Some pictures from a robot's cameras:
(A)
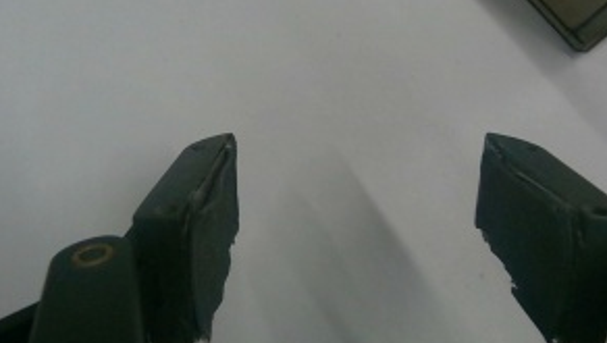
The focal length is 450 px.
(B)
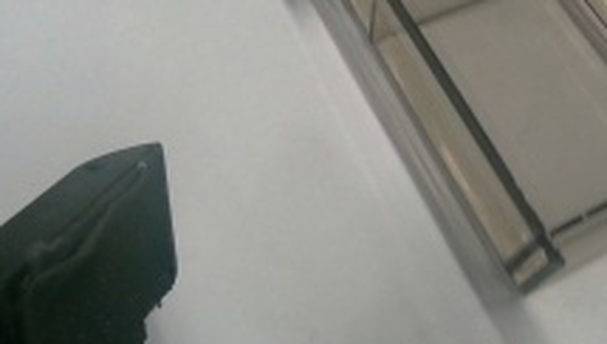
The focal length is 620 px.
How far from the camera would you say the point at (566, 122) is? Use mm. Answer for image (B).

I'd say 162mm.

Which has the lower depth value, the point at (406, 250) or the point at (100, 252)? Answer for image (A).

The point at (100, 252) sits closer.

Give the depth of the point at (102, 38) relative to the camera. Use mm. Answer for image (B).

It's 173mm away.

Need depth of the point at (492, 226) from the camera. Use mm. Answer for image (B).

152mm, roughly.

